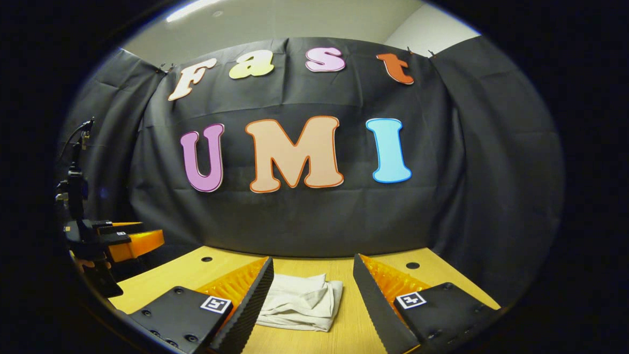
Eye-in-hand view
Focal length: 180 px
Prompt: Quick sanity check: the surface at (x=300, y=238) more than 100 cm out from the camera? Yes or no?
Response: No

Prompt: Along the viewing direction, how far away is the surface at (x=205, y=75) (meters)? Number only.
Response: 0.575

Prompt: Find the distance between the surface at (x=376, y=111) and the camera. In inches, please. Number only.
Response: 24.5

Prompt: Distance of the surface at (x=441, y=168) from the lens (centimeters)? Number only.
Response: 60.8

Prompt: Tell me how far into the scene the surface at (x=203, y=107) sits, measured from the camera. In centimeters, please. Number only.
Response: 57.5

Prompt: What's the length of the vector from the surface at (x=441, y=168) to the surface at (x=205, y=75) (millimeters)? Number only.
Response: 1199

